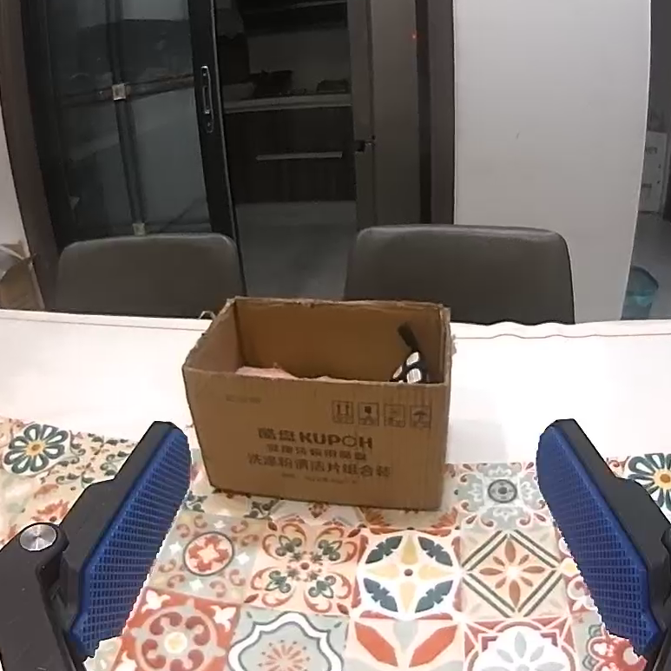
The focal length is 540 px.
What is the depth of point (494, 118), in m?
1.437
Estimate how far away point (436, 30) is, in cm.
134.9
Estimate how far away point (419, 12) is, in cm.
143.0
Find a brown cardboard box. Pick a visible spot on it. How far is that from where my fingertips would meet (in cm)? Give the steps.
Where the fingertips would meet: at (366, 429), depth ≈ 12.9 cm
Brown cardboard box: at (351, 437), depth ≈ 44.0 cm
Ahead = object depth - fingertip depth = 44.0 - 12.9 = 31.1 cm
Right of the fingertips ≈ -1.0 cm
Down from the fingertips ≈ 9.5 cm
Total distance = √(ahead² + right² + down²) = √(31.1² + (-1.0)² + 9.5²) = 32.5 cm
